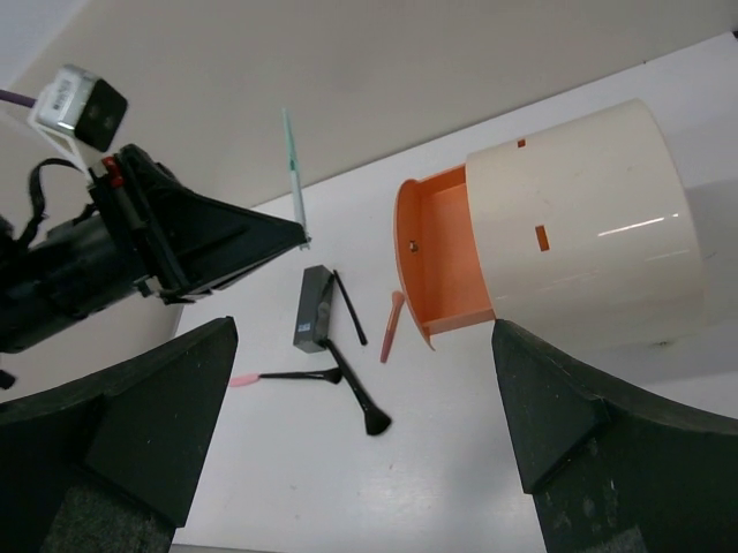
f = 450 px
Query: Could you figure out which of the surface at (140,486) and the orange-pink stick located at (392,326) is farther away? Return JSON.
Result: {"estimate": "orange-pink stick located at (392,326)"}
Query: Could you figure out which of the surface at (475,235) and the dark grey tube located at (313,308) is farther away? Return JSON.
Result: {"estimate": "dark grey tube located at (313,308)"}
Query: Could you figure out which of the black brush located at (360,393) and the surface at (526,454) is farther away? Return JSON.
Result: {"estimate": "black brush located at (360,393)"}
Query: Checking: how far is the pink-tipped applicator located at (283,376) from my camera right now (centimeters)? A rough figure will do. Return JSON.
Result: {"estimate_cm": 77}
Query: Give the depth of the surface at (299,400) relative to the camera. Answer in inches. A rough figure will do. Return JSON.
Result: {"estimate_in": 29}
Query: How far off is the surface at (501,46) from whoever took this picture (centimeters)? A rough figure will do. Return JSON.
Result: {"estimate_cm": 71}
